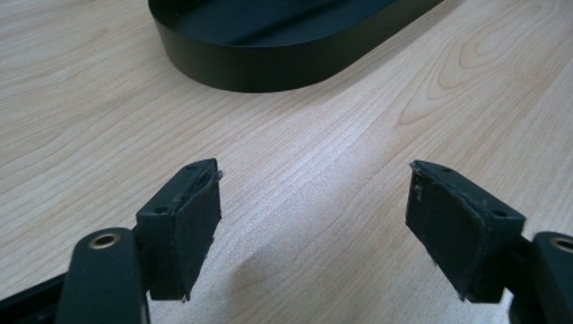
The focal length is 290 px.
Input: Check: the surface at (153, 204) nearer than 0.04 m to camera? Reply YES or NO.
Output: NO.
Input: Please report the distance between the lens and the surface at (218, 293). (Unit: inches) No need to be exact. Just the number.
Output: 4
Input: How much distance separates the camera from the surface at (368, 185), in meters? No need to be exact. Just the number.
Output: 0.14
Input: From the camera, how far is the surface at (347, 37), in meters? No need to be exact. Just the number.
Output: 0.17
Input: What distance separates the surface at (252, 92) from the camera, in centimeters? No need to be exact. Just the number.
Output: 18
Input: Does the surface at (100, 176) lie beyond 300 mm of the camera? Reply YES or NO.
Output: NO.
